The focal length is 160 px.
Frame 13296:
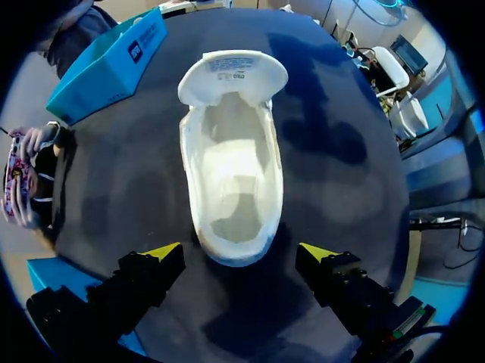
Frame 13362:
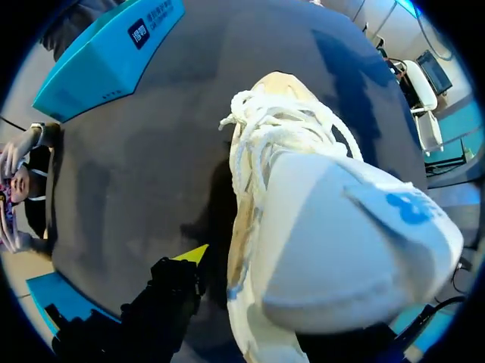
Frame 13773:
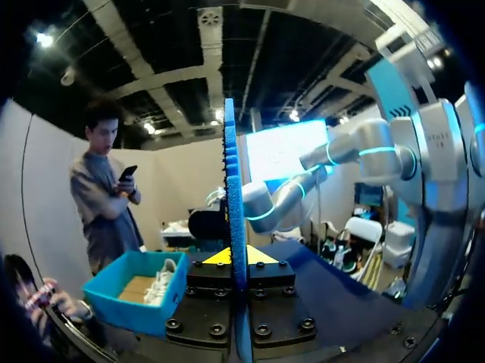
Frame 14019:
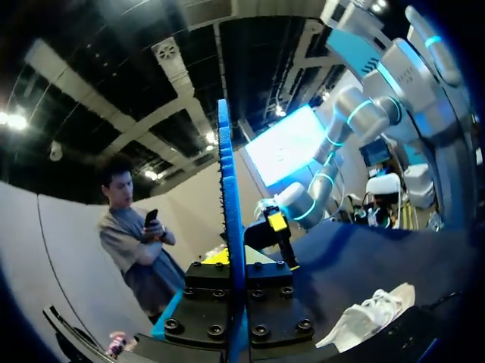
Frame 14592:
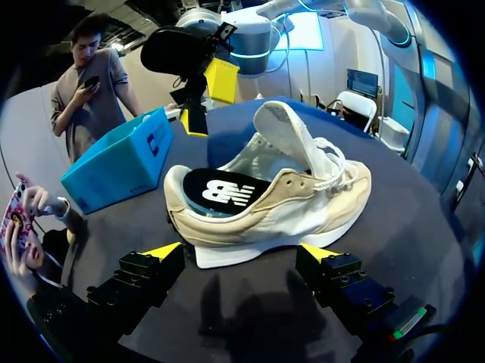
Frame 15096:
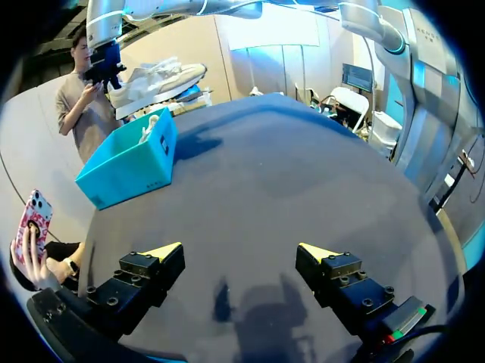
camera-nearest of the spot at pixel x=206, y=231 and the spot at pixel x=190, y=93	the spot at pixel x=206, y=231
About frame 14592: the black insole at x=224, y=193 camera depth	15.5 cm
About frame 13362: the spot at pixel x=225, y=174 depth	17.8 cm
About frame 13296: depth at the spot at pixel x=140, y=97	26.4 cm
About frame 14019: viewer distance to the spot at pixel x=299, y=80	438.7 cm
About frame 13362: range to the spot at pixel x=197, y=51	20.5 cm
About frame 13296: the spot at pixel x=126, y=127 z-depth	24.8 cm
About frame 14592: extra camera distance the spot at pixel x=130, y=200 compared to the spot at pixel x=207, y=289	16.3 cm
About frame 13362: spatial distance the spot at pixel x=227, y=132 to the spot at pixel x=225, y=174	5.3 cm
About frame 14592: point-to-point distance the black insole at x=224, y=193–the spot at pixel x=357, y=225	19.8 cm
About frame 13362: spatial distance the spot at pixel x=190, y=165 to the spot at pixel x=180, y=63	19.3 cm
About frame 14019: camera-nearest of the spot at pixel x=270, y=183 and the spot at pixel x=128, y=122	the spot at pixel x=270, y=183
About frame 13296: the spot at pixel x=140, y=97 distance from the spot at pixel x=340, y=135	42.2 cm
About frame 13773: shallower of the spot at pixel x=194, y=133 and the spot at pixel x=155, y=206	the spot at pixel x=155, y=206
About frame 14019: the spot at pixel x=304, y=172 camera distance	219.3 cm
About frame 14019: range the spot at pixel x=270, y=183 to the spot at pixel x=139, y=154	475.8 cm
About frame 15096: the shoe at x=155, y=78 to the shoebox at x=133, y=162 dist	21.4 cm
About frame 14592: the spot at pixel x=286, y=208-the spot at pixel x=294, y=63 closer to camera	the spot at pixel x=286, y=208
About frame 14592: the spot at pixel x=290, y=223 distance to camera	14.6 cm
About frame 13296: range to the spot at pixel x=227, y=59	7.5 cm
